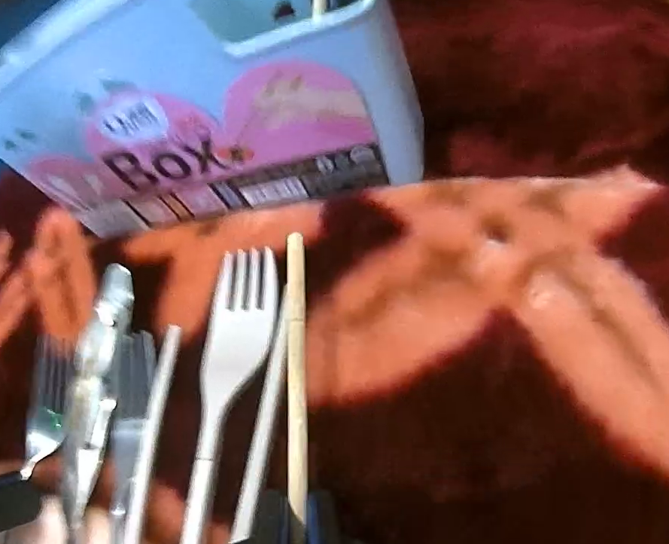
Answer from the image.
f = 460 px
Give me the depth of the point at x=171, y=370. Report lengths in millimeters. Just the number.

164

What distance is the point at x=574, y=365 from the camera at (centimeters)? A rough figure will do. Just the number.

12

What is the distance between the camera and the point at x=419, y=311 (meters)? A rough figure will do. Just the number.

0.15

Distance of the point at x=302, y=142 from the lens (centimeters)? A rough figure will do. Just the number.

17

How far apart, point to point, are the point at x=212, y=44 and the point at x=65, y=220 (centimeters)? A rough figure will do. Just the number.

22

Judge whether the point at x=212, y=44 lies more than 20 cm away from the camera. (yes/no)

No.

